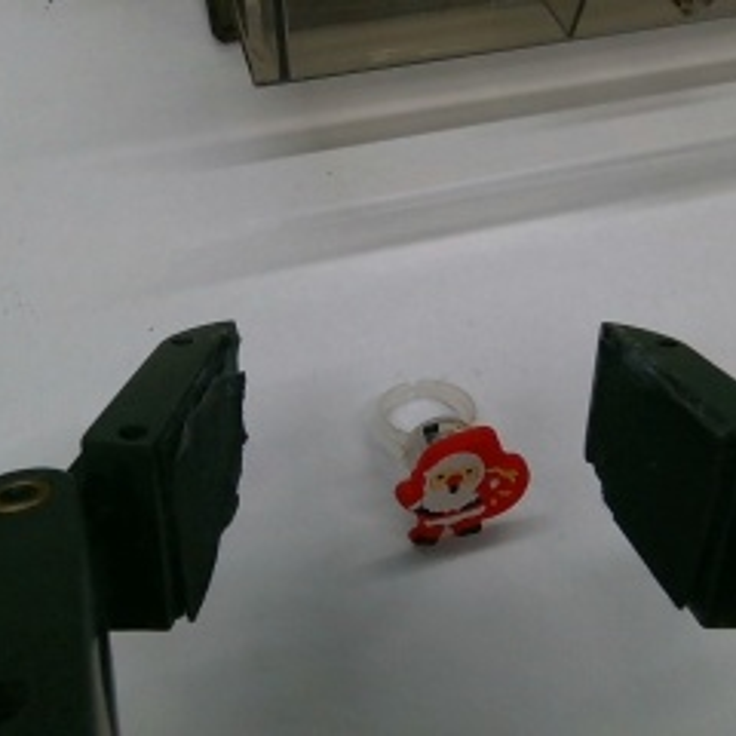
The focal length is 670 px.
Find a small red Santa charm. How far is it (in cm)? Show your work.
Position in the image: (467, 483)
Endpoints: (401, 502), (524, 462)
Size in the image = √((524 − 401)² + (502 − 462)²) = 129 px
Physical size ≈ 2.3 cm
Depth = focal length × physical size ÷ size in the image = 670 × 2.3 ÷ 129 = 11.9 cm
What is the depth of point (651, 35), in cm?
22.2
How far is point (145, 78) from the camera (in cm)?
20.3
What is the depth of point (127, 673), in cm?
11.3
